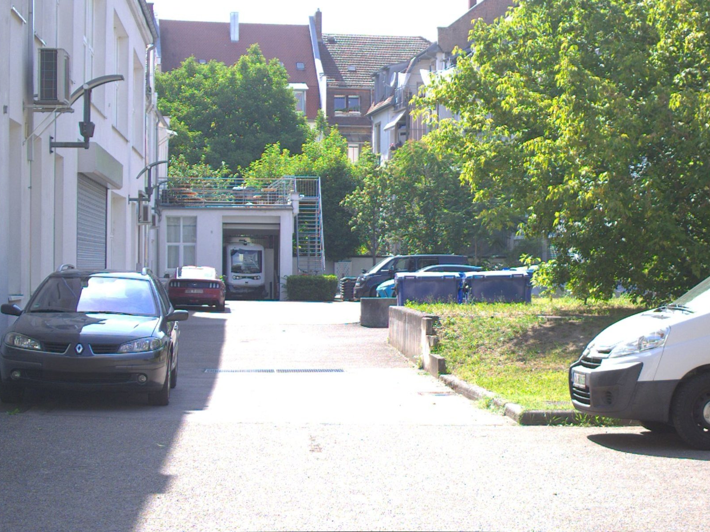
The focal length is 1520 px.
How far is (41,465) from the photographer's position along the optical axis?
36.0 feet

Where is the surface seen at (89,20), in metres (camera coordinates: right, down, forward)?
(-4.85, -4.46, 27.81)

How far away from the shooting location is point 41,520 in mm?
8712

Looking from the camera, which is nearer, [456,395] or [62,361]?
[62,361]

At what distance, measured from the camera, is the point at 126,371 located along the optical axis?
1536 centimetres

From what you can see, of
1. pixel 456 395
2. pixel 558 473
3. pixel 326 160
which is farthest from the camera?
pixel 326 160

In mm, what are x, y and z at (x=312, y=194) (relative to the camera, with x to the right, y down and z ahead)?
(-1795, -3000, 64526)

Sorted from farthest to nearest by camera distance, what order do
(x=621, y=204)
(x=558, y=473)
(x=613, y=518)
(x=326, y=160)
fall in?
(x=326, y=160) > (x=621, y=204) > (x=558, y=473) > (x=613, y=518)

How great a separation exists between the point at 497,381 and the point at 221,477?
27.4 feet

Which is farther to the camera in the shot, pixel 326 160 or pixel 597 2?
pixel 326 160

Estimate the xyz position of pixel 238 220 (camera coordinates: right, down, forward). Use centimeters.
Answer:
(-498, -194, 6517)

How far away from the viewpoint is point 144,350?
15.4m

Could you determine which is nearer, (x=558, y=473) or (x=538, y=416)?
(x=558, y=473)

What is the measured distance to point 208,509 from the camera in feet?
29.8

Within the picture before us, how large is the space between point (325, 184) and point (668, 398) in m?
63.4

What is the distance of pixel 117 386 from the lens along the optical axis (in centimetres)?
1528

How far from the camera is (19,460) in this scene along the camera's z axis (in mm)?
11219

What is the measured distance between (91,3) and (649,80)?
11.2 metres

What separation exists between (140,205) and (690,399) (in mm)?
29287

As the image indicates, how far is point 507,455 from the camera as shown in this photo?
12.1 metres

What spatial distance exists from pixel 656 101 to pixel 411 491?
1475cm

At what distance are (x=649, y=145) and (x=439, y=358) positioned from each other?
14.3 ft

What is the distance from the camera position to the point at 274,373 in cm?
2155
